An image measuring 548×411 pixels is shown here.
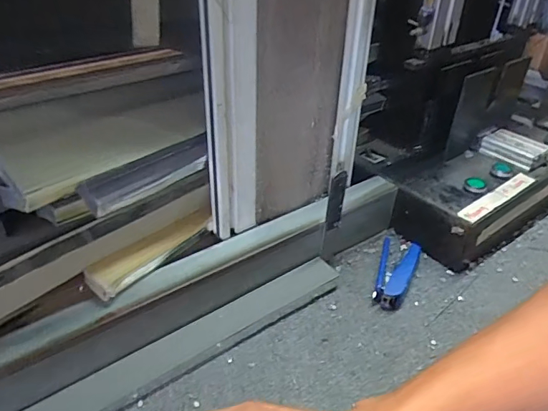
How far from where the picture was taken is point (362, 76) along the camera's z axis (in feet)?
1.779

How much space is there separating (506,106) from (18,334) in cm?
75.9

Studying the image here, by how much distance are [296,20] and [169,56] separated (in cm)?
12.6

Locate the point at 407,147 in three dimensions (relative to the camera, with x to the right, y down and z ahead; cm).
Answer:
(21.0, -9.2, 70.9)

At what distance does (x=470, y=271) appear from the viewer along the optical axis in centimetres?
60.2

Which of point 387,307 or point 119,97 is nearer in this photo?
point 119,97

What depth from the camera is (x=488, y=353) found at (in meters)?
0.328

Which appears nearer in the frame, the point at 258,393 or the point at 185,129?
the point at 258,393

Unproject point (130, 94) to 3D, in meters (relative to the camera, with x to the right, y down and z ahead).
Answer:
(-0.136, -0.105, 0.423)

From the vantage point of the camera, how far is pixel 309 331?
1.658ft

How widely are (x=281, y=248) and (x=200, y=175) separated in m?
0.128

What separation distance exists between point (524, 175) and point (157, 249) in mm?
525

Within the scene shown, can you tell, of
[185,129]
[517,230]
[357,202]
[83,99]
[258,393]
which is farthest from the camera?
[517,230]

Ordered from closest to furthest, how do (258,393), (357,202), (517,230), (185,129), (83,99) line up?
(83,99)
(258,393)
(185,129)
(357,202)
(517,230)

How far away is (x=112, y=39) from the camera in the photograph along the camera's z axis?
0.367 metres

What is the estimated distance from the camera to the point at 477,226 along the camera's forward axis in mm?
573

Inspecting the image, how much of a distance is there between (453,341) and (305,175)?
255 mm

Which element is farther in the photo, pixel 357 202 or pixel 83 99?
pixel 357 202

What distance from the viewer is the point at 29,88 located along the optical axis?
0.351 m

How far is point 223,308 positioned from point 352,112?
28.1 cm

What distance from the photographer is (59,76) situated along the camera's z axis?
0.362 meters

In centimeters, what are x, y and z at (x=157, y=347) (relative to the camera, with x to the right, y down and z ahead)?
(-11.8, 14.5, 45.6)

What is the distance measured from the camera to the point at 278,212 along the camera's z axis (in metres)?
0.555
